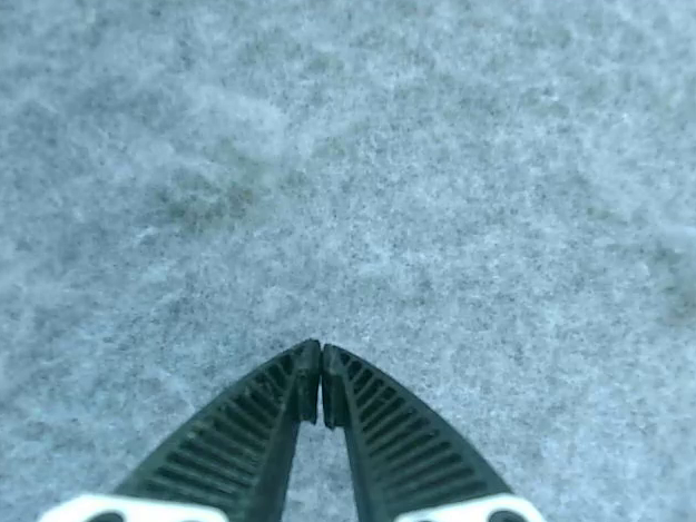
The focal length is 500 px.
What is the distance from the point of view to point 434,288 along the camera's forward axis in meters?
0.137

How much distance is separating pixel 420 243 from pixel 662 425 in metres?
0.079

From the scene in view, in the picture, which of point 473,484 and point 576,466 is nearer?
point 473,484

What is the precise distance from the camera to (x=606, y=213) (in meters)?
0.138

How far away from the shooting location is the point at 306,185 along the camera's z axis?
143mm

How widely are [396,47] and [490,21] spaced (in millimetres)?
29

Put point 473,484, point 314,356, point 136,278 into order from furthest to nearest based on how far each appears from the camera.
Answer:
point 136,278
point 314,356
point 473,484

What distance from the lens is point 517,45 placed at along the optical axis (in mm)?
147

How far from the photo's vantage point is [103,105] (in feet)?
0.487

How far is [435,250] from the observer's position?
0.455 feet

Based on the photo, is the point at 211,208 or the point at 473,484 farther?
the point at 211,208

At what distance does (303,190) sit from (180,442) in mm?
77

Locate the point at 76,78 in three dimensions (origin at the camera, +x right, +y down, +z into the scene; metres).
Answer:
(-0.080, -0.054, 0.150)

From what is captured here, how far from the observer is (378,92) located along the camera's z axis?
0.146 metres

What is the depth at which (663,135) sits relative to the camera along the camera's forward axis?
0.463 feet

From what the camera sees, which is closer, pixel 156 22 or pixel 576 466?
pixel 576 466

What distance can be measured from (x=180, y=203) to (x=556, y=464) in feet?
0.404

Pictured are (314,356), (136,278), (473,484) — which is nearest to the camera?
(473,484)

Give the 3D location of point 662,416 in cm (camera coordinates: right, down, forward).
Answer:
(8.2, 4.1, 13.0)

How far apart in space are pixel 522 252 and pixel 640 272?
0.032m

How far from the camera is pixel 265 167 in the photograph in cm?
14.4

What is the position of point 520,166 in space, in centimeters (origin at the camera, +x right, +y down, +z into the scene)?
(4.9, -2.7, 14.1)
